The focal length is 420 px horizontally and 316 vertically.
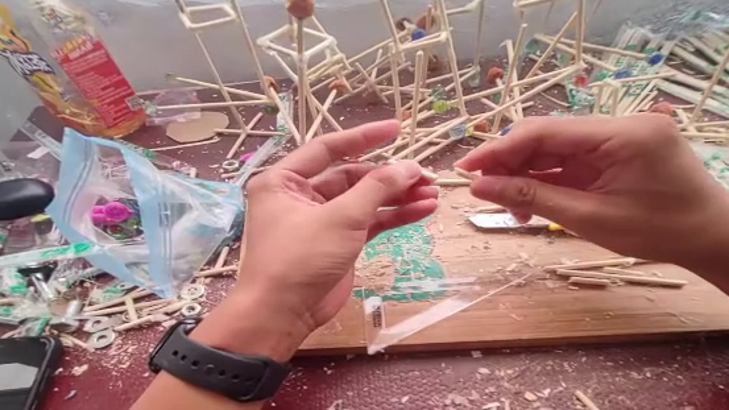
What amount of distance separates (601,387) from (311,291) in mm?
188

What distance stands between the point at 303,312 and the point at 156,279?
0.15 metres

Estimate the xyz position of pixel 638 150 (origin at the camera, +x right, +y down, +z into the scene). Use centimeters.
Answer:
(11.5, -2.8, 19.4)

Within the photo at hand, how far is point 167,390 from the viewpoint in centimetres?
15.8

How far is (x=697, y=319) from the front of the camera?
23.6 centimetres

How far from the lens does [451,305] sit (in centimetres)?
25.3

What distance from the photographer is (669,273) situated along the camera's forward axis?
26.6cm

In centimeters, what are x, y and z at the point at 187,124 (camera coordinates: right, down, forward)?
(-19.6, -11.0, 51.3)

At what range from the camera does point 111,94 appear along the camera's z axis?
18.64 inches

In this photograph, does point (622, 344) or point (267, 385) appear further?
point (622, 344)

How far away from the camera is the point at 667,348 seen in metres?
0.24

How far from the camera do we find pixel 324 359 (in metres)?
0.24

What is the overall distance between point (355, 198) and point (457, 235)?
0.13m

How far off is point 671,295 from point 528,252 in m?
0.09

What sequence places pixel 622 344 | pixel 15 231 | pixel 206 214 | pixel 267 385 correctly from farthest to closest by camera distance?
pixel 15 231 > pixel 206 214 > pixel 622 344 > pixel 267 385

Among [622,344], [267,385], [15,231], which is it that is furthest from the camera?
[15,231]

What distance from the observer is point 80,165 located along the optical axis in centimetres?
32.9

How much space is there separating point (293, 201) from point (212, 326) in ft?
0.29

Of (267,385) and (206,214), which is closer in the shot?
(267,385)

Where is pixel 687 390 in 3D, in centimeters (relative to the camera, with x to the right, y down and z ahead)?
(18.8, 13.8, 21.3)

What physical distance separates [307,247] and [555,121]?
134mm

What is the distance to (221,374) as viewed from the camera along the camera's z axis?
0.529ft
